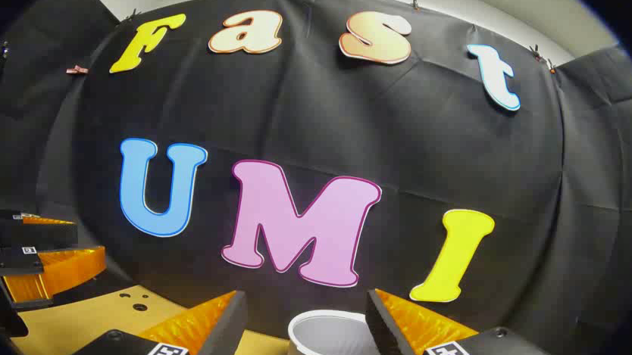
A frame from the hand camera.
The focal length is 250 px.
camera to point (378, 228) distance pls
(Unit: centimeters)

About 59.2 cm.

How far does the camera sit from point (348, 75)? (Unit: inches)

Around 24.4 in.

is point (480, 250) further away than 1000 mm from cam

no

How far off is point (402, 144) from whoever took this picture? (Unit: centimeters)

Point (402, 144) sits about 59.8 cm away.

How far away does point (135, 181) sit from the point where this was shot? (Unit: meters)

Point (135, 181) sits about 0.664 m away.

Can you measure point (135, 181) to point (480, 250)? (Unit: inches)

It's about 44.2 in.

